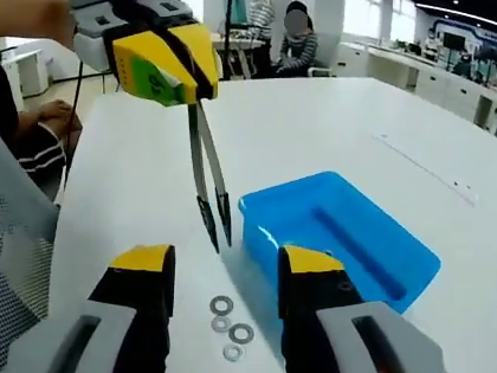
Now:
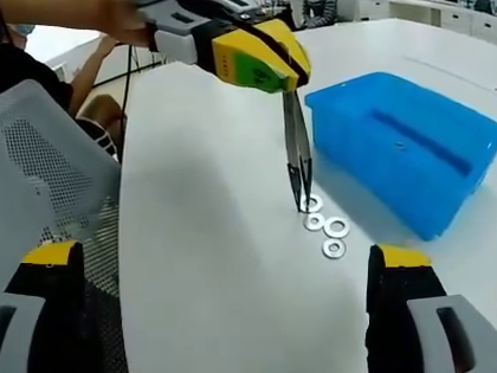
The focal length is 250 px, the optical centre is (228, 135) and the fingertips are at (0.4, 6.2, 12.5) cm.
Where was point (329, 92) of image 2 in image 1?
[270, 194]
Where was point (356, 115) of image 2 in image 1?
[293, 216]
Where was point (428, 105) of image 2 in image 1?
[369, 218]
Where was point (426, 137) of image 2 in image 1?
[361, 247]
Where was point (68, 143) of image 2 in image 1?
[10, 184]
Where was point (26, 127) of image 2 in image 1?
out of view
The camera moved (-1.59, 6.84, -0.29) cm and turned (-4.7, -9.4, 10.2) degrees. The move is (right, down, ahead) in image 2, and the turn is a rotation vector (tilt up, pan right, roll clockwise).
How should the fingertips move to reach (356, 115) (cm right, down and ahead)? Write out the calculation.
In image 1: (293, 216)
Lens distortion: too large to triangulate
Estimated depth ≈ 25.3 cm
Right of the camera ≈ 14.3 cm
Down from the camera ≈ -2.2 cm
Offset = (right, down, depth) - fingertips = (14.3, -2.2, 25.3) - (0.4, 6.2, 12.5) = (13.9, -8.4, 12.8) cm
Between the fingers? no
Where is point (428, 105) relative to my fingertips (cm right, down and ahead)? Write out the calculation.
In image 1: (369, 218)
Lens distortion: too large to triangulate
Estimated depth ≈ 19.1 cm
Right of the camera ≈ 20.2 cm
Down from the camera ≈ -3.0 cm
Offset = (right, down, depth) - fingertips = (20.2, -3.0, 19.1) - (0.4, 6.2, 12.5) = (19.8, -9.2, 6.6) cm
Between the fingers? no
